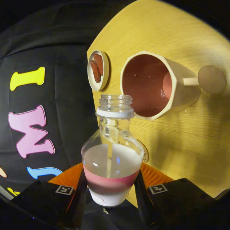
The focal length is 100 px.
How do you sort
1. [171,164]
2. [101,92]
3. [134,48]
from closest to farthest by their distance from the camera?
[171,164], [134,48], [101,92]

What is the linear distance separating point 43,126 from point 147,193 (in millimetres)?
679

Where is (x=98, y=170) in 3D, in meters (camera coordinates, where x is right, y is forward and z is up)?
(-0.014, 0.080, -0.056)

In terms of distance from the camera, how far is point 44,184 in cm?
5.7

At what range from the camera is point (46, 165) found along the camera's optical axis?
0.514 metres

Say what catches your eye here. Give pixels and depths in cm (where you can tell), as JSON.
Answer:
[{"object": "table", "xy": [208, 134]}, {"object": "cup", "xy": [161, 86], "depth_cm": 18.3}, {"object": "bottle", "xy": [112, 153], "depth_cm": 8.3}]

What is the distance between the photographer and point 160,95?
185 millimetres

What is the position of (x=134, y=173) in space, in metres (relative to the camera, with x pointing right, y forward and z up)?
(0.020, 0.087, -0.065)

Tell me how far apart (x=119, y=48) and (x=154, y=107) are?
0.290 metres

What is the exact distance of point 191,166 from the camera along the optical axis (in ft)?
0.515

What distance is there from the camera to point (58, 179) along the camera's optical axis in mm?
78

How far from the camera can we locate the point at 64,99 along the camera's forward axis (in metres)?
0.620

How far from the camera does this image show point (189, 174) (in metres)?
0.159

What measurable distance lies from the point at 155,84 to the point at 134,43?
183 mm

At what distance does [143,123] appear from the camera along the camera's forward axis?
0.935ft

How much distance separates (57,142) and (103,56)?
604 millimetres

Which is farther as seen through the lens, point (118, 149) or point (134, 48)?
point (134, 48)

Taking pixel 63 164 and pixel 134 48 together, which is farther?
pixel 63 164
